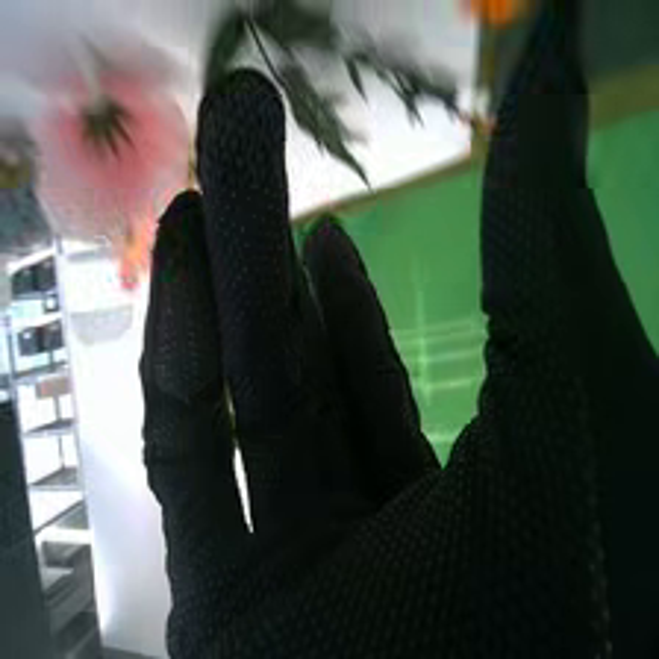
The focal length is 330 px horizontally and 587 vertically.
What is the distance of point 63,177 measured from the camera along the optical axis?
0.365 feet

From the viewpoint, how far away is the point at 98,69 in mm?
115

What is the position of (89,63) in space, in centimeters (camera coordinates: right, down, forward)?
(-8.3, -5.1, 11.3)

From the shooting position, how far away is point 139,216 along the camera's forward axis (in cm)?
11.9

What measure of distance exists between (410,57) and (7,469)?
834 mm

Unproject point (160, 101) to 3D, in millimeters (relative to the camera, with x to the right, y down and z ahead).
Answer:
(-70, -51, 134)

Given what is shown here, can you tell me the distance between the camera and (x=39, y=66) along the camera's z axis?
110mm

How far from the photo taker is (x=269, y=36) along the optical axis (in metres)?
0.12

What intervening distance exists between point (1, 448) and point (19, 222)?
2.317 ft

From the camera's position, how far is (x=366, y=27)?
128 mm

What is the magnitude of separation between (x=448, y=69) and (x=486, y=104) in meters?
0.07

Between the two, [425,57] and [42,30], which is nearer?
[42,30]

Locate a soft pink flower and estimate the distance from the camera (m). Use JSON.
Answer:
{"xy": [110, 139], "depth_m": 0.117}

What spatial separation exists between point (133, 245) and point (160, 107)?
0.10m

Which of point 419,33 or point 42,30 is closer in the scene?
point 42,30

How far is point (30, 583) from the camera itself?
63.7 cm

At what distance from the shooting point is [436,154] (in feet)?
0.97

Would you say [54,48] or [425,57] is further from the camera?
[425,57]
